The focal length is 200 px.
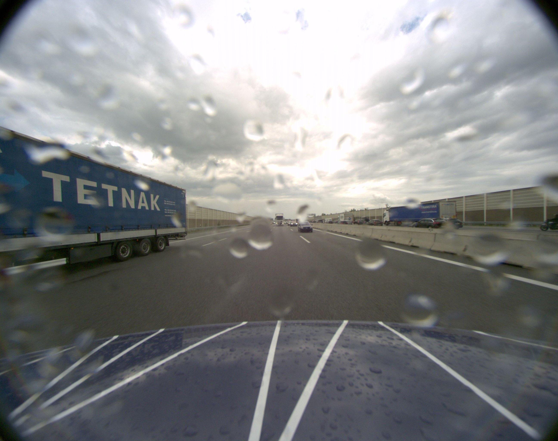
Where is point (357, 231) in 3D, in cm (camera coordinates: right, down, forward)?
(700, 83, 1777)

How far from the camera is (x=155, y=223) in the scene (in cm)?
1050

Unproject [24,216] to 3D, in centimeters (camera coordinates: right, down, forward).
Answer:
(-676, -17, 518)

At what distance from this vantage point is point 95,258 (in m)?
7.11

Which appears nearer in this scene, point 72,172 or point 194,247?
point 72,172

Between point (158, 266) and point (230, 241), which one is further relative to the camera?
point (230, 241)

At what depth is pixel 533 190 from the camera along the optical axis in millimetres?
29061

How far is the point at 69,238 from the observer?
245 inches

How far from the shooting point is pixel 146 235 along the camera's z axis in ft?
32.4

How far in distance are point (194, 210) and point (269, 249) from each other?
38.1 meters

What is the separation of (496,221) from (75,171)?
163ft

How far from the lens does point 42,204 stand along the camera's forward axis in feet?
18.2

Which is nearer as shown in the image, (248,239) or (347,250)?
(347,250)

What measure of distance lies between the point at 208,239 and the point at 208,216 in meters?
36.7

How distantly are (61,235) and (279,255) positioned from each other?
7.60m

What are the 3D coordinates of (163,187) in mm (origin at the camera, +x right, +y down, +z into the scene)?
(-6720, -2044, 11327)

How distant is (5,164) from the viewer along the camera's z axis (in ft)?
15.8

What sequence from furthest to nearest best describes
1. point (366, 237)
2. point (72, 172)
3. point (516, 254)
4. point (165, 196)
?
point (366, 237), point (165, 196), point (72, 172), point (516, 254)

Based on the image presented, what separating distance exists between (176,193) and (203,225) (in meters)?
38.5

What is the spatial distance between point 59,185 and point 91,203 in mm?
1103

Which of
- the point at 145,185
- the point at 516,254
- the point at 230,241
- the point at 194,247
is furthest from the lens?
the point at 230,241

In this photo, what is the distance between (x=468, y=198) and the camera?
39.2 m

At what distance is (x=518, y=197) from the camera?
3085 cm
